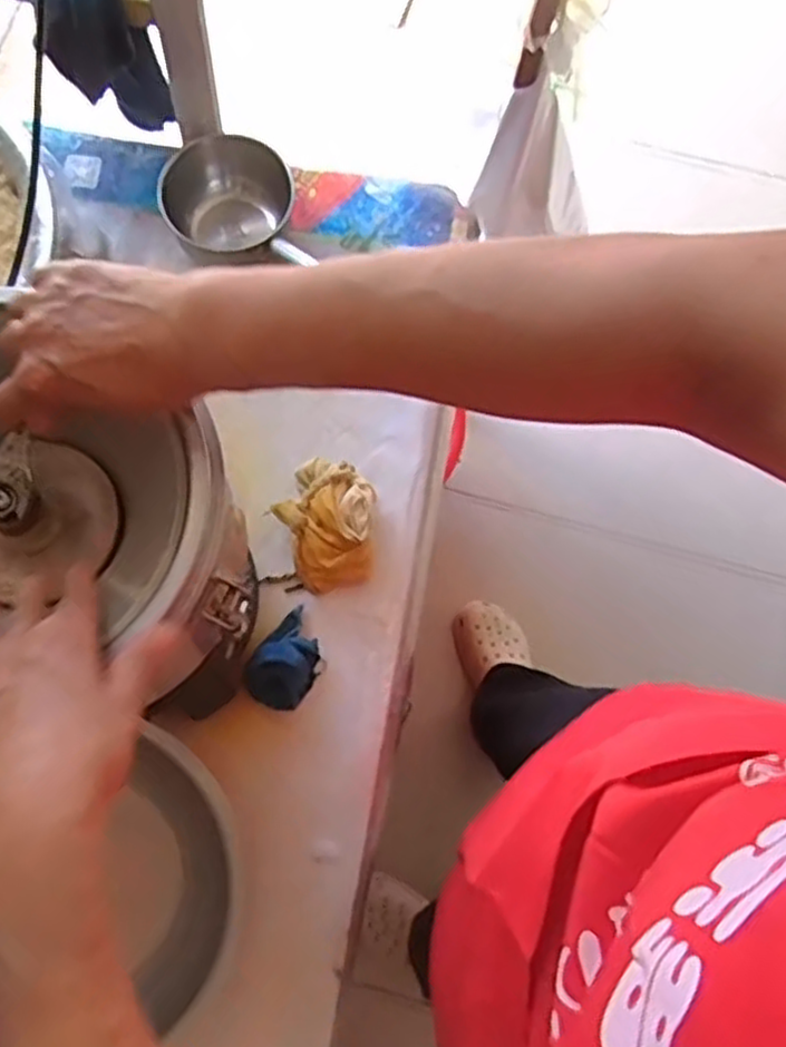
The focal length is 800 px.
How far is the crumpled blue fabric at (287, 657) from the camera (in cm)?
80.9
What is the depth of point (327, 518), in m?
0.799
